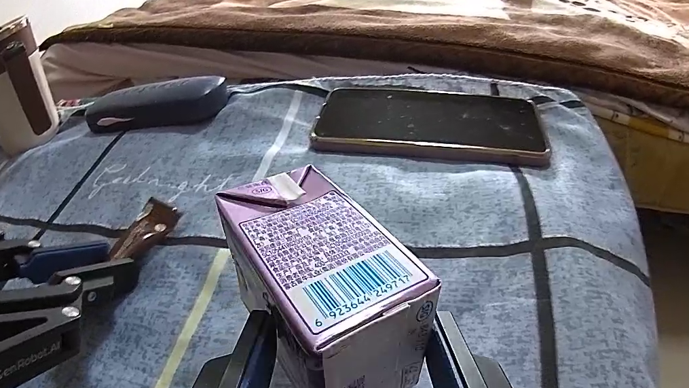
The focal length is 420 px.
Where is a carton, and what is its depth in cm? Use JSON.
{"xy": [350, 301], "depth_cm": 9.3}
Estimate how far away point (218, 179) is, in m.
0.256
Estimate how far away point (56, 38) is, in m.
0.623
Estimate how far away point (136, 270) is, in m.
0.196
